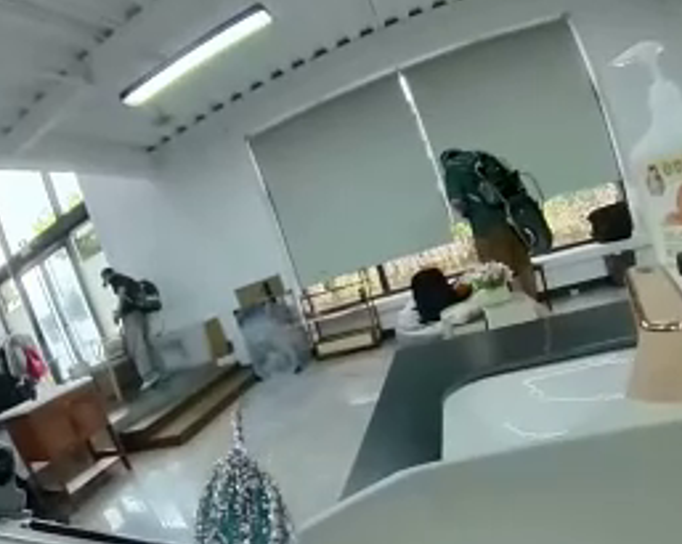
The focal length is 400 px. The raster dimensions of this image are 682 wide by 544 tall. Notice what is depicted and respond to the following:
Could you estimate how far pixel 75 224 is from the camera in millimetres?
4130

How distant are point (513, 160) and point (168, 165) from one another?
3450 millimetres

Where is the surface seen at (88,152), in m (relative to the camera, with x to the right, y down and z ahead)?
(-2.286, -1.239, 3.378)

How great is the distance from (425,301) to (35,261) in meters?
4.389

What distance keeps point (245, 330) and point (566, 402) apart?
3.902m

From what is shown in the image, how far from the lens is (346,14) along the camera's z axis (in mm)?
3239

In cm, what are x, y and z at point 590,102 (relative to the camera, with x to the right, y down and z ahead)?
(226.3, -160.4, 351.3)

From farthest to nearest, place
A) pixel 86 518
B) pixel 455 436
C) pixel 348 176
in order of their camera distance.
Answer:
pixel 348 176 > pixel 86 518 > pixel 455 436

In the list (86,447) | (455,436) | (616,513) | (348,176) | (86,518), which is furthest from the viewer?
(348,176)

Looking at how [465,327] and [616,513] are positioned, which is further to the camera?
[465,327]

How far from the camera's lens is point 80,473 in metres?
2.258

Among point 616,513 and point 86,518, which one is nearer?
point 616,513

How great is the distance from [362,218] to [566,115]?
212.0 cm

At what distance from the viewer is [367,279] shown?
4125mm

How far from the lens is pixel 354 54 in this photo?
376.1 cm

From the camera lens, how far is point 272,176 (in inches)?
161.91

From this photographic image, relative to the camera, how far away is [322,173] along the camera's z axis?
403.0 cm

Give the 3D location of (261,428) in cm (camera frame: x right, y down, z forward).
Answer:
(-56.7, 113.9, 274.3)

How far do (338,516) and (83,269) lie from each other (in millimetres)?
5014

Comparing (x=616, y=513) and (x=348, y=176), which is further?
(x=348, y=176)

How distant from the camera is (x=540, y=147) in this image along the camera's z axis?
3.689m

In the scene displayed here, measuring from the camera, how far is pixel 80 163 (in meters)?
3.264

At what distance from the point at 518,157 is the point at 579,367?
3.723 metres
